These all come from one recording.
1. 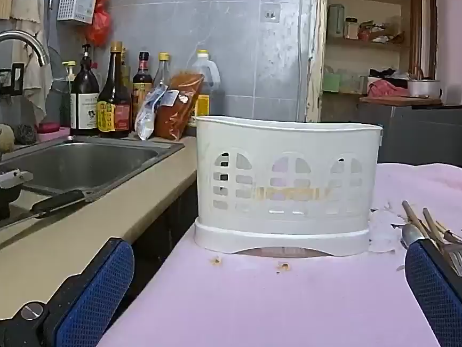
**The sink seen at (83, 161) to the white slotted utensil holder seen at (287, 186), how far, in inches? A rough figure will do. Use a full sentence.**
The distance of the sink seen at (83, 161) from the white slotted utensil holder seen at (287, 186) is about 27 inches.

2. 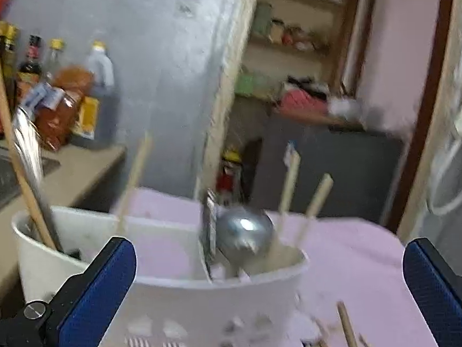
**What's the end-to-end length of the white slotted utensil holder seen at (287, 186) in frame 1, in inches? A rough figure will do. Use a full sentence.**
The overall length of the white slotted utensil holder seen at (287, 186) in frame 1 works out to 7 inches.

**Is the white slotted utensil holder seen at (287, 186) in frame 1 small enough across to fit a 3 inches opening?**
no

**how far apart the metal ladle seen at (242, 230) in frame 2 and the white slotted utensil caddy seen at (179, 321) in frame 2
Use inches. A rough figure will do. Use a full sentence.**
Measured point to point, the metal ladle seen at (242, 230) in frame 2 and the white slotted utensil caddy seen at (179, 321) in frame 2 are 3 inches apart.

